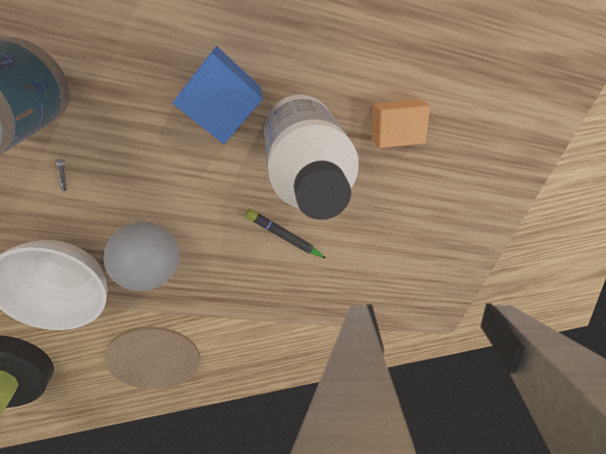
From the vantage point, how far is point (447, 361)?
1.696 m

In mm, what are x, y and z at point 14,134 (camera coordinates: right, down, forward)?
(-158, -50, 202)

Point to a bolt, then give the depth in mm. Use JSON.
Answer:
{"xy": [62, 173], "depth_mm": 284}

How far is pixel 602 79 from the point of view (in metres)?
0.303

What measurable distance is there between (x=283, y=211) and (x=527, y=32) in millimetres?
234

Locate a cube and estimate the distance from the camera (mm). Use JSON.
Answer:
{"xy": [219, 96], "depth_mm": 234}

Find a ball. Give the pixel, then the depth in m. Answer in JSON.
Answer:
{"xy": [141, 256], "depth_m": 0.277}

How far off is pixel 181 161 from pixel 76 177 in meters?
0.083

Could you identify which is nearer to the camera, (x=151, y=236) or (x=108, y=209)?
(x=151, y=236)

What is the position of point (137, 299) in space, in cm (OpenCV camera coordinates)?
(-16.2, 7.1, 36.2)

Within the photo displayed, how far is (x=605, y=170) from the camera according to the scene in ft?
1.156

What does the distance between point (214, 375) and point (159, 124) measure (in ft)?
0.979

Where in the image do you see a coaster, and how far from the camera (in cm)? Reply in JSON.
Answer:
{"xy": [152, 357], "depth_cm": 40.4}

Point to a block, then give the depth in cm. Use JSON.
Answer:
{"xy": [400, 123], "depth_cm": 27.8}

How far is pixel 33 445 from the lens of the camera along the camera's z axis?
5.396 feet

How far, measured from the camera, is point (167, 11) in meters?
0.241

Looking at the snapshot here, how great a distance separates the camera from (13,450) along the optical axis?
1.645 metres

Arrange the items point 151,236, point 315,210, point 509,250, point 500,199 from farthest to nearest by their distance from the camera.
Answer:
point 509,250
point 500,199
point 151,236
point 315,210

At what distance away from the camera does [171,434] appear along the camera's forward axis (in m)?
1.728

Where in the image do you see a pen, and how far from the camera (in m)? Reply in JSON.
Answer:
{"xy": [281, 233], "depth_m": 0.332}

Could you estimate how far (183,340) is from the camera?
395 mm

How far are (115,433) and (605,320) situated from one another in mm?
2283

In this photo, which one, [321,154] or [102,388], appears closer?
[321,154]
